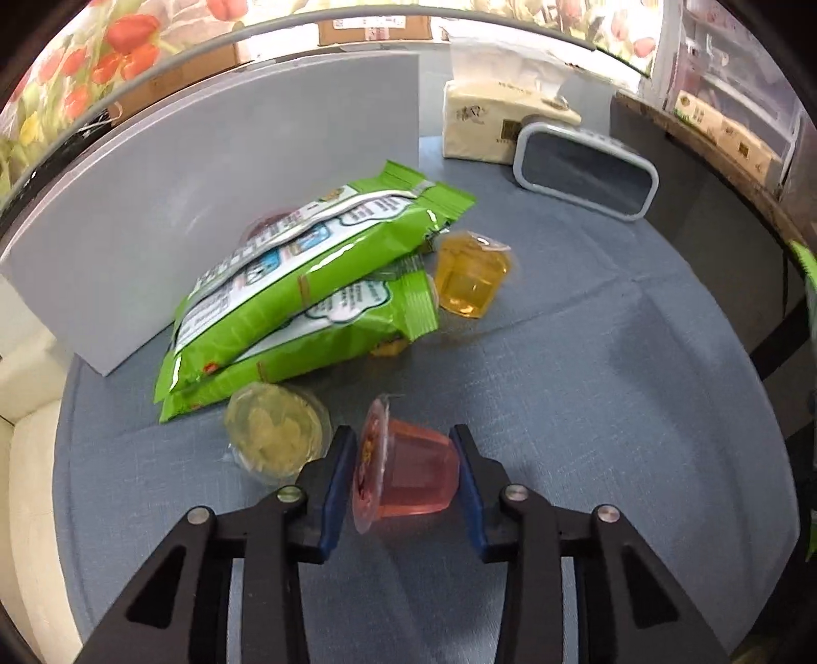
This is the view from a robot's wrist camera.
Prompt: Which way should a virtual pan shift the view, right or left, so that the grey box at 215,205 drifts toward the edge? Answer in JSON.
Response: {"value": "right"}

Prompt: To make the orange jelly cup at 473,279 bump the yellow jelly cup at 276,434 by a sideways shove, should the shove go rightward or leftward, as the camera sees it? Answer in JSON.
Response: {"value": "leftward"}

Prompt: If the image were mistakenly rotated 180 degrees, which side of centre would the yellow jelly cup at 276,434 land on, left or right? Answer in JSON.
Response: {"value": "right"}

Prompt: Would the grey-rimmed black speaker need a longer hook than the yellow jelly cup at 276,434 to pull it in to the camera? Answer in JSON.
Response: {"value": "yes"}

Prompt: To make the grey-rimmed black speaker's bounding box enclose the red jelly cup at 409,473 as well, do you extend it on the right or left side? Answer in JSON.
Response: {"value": "left"}

